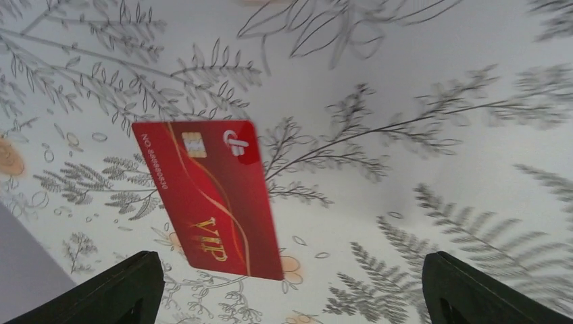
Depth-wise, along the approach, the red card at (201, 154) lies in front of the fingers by 3 centimetres.
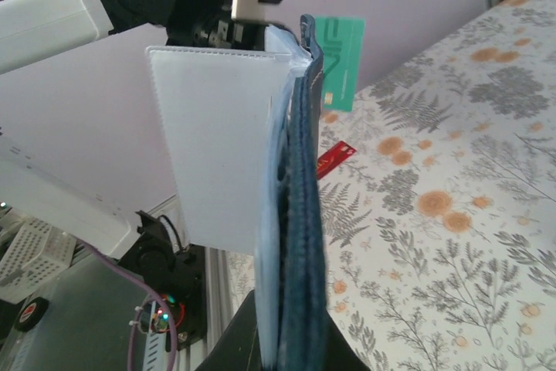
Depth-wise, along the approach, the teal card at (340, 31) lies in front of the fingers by 26 centimetres.
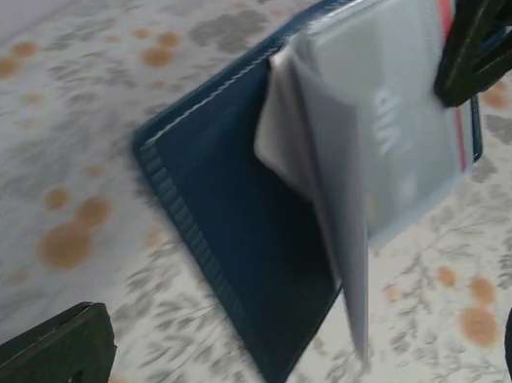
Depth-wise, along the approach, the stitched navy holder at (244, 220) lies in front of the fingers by 4 centimetres.
